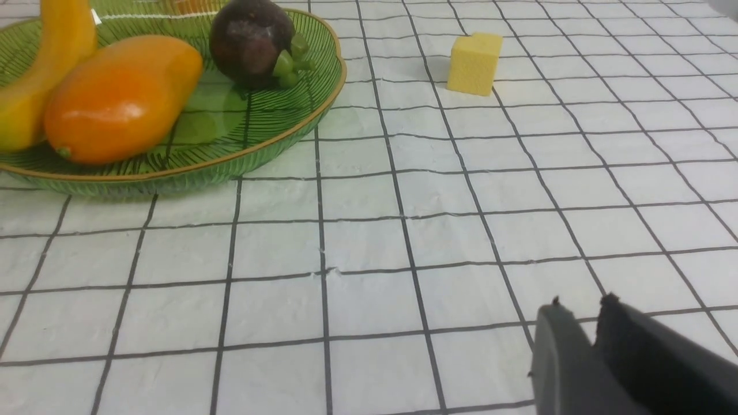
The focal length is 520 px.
### Is the width of the fruit at (x=119, y=100) smaller than 3.2 inches?
yes

### Work out the camera-relative left/right, up/down and forward/back move that takes the plate at (x=239, y=125) to the spot where the fruit at (x=119, y=100) is.
left: 2.0 inches, up: 0.1 inches, back: 2.5 inches

